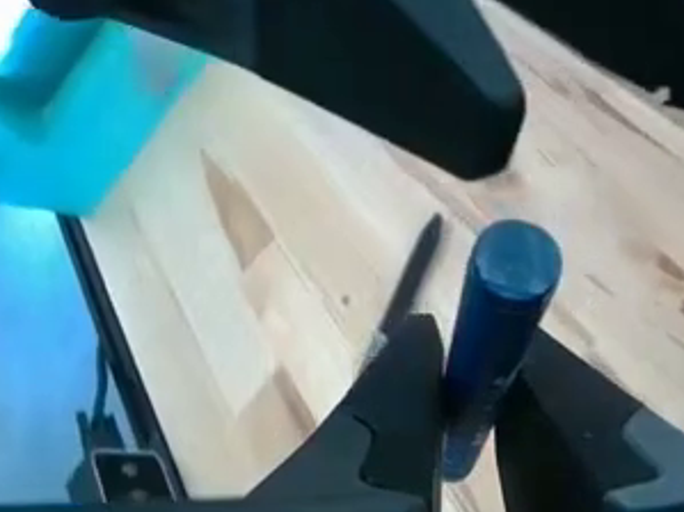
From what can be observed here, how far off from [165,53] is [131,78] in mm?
43

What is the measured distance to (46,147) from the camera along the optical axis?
0.643 m

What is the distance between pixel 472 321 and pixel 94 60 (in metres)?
0.648

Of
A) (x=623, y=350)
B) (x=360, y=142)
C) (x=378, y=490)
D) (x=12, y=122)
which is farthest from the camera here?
(x=12, y=122)

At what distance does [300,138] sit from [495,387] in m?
0.379

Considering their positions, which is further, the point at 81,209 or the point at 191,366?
the point at 81,209

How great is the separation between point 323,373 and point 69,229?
310 mm

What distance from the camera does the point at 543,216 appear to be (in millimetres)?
329

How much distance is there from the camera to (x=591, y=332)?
0.983 feet

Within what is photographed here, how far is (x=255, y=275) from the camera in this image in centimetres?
44.5

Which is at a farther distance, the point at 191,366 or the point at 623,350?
the point at 191,366

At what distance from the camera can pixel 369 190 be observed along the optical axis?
0.404m

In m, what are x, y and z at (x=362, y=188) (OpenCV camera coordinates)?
(0.012, -0.037, 0.407)

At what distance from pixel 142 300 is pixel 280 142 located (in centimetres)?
14.5

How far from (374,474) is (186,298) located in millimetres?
430

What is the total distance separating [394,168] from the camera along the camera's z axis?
39.6 centimetres

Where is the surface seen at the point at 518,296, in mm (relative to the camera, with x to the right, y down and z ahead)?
(17, 4, 71)

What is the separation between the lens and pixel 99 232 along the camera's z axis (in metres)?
0.576

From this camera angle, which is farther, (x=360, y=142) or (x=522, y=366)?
(x=360, y=142)

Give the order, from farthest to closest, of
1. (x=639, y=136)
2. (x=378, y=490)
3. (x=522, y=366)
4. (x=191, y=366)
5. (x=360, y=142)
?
(x=191, y=366) → (x=360, y=142) → (x=639, y=136) → (x=522, y=366) → (x=378, y=490)

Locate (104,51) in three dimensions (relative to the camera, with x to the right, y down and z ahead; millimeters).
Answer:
(-204, -177, 650)

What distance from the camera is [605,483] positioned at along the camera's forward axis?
6.4 cm

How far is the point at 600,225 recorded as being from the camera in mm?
310
